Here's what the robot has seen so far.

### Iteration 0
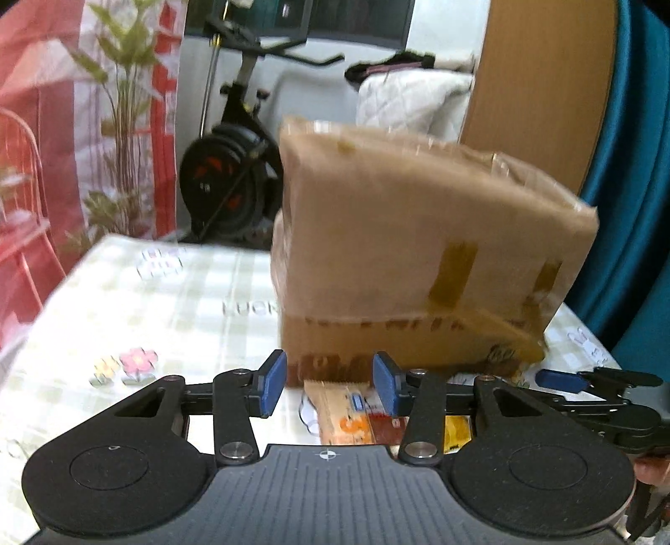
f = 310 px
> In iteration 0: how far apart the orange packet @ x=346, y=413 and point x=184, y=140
1.400 m
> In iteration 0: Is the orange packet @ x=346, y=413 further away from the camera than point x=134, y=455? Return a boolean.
true

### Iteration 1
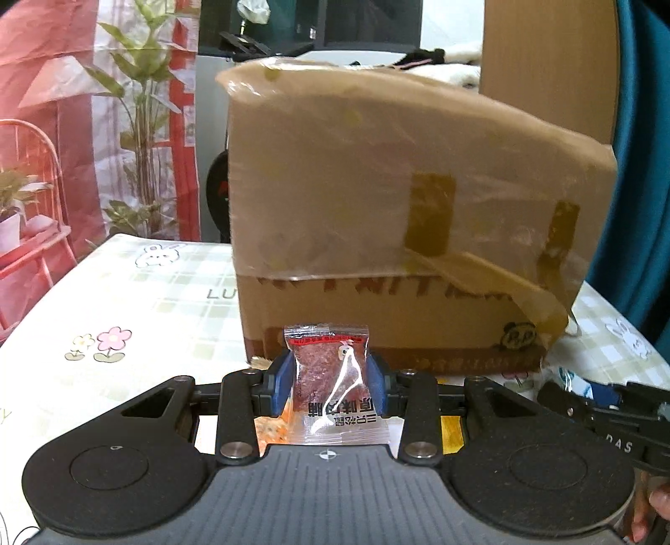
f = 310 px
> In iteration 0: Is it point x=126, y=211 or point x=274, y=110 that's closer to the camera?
point x=126, y=211
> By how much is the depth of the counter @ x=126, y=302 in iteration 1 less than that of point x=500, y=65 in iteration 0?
0.152 m
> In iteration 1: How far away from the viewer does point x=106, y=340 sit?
0.251 m
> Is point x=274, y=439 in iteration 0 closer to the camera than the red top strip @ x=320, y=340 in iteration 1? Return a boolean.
false
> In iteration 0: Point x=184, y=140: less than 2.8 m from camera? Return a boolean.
true
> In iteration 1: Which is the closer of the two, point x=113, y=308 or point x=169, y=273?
point x=113, y=308
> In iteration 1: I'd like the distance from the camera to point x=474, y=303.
0.207 m
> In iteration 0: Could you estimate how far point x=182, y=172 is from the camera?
1.221 m
